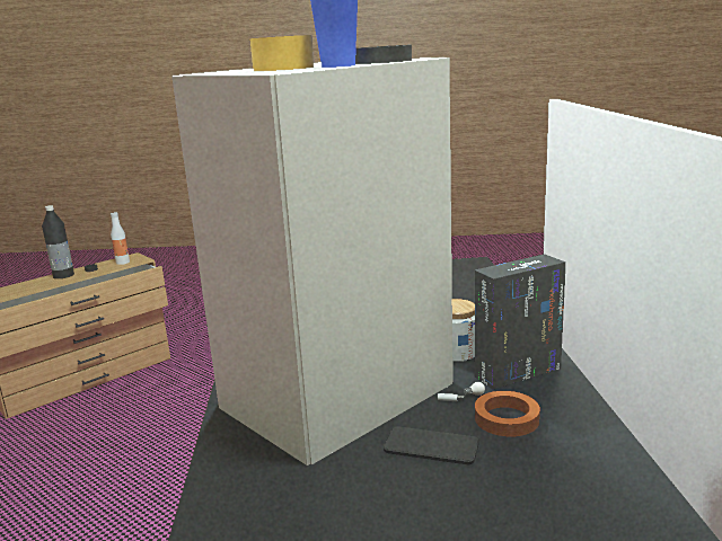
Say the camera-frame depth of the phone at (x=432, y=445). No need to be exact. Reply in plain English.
I'd estimate 1.08 m.

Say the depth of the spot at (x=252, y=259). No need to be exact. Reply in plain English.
I'd estimate 1.01 m.

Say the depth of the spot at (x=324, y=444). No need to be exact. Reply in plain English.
I'd estimate 1.07 m.

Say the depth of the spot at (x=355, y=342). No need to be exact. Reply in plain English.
I'd estimate 1.07 m.

